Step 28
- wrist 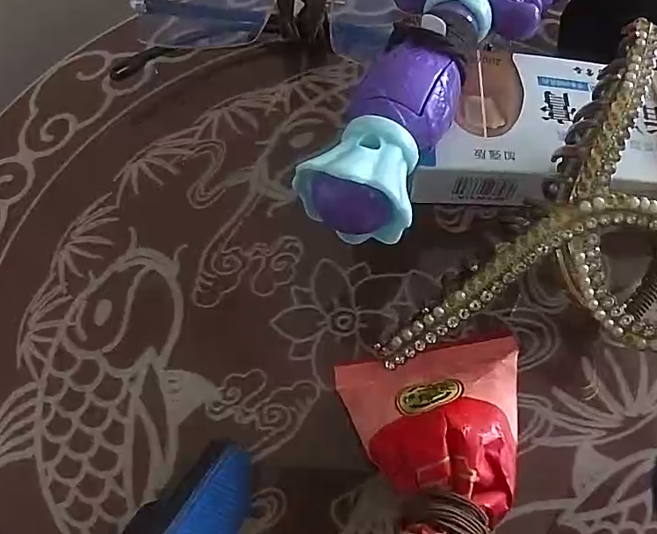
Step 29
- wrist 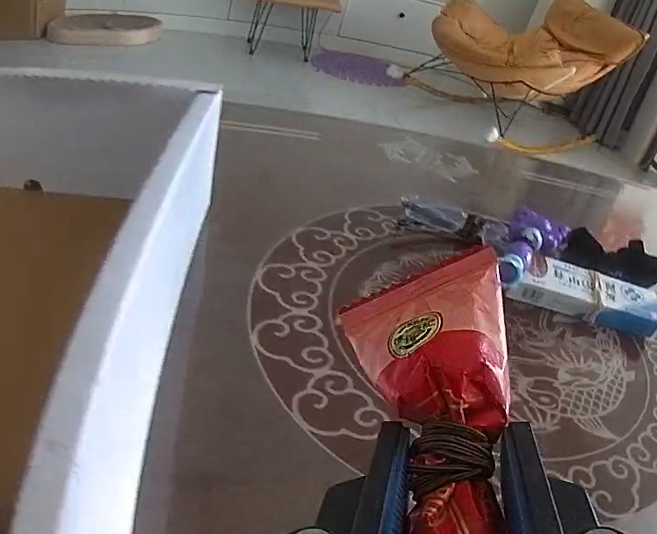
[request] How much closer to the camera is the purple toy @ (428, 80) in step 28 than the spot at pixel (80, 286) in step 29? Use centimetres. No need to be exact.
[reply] 23
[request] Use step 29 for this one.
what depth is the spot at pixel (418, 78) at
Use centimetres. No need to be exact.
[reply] 243
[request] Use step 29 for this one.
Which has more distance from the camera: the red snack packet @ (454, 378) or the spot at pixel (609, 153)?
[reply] spot at pixel (609, 153)
